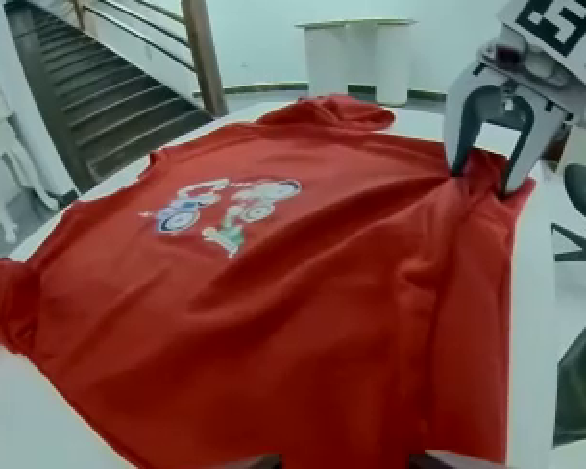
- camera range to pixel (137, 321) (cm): 18.4
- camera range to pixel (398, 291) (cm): 16.0
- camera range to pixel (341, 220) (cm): 23.5
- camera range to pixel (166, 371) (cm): 14.7
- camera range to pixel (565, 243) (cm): 121.8
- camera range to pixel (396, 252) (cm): 18.9
